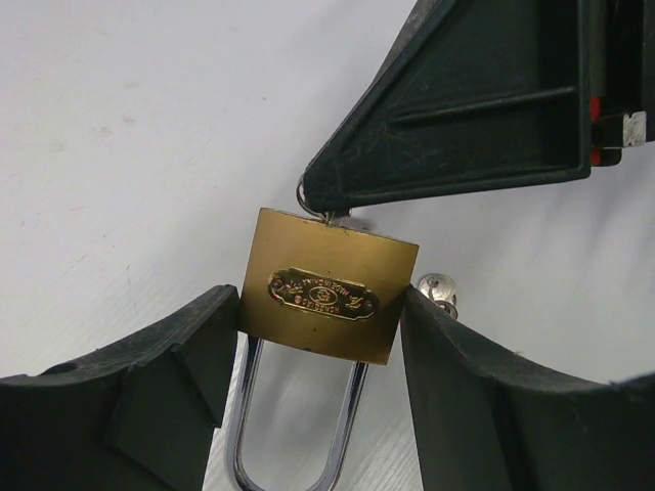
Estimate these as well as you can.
Roughly how far is the spot at pixel (149, 80) from the spot at pixel (243, 186) in the actual scene? Report lengths in centimeters. Roughly is fine. Just the number.
11
How far is it from the spot at pixel (188, 369) over to the spot at pixel (453, 470)? Report lengths in centimeters. Roughly is fine. Just the number.
6
How far back from the lens is the spot at pixel (243, 186)? Report lengths in centimeters. Roughly is fine. Just the number.
26
For this image, determine the depth of the spot at pixel (149, 80). Report lengths in centimeters. Roughly is fine. Just the number.
29
Please report the distance between the lens and the spot at pixel (453, 470). Report lengths in centimeters. Roughly is fine. Just the number.
8
